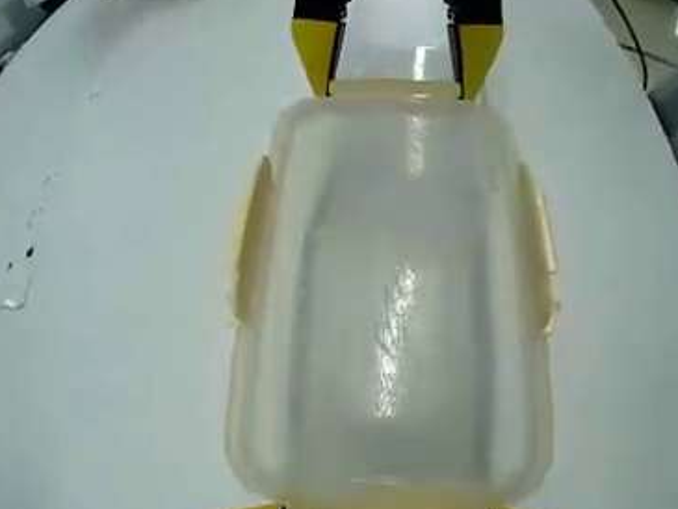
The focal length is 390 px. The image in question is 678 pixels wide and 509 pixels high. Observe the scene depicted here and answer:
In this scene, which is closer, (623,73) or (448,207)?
(448,207)

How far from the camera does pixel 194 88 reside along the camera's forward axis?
1.135 feet

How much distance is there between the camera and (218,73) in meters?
0.350

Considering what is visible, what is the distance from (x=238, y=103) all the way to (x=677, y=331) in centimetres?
38.3

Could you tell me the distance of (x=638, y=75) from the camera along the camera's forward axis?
30.2 cm

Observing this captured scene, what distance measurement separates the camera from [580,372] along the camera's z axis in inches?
7.42

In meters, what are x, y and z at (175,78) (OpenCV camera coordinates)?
(-0.174, -0.190, 0.362)

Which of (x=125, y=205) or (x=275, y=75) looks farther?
(x=275, y=75)

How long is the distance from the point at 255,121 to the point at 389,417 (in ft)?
0.821

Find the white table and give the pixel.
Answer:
(80, 389)

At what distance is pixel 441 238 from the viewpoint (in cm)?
18.4

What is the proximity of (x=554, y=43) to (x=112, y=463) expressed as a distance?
1.732 ft

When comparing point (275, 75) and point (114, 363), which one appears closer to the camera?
point (114, 363)

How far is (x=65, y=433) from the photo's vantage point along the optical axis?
0.714ft

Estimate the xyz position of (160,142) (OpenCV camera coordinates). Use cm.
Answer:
(-15.9, -10.5, 31.8)

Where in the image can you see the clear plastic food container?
(392, 314)

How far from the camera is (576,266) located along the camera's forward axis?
217mm

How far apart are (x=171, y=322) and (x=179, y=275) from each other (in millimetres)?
32

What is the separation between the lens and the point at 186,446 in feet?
0.666
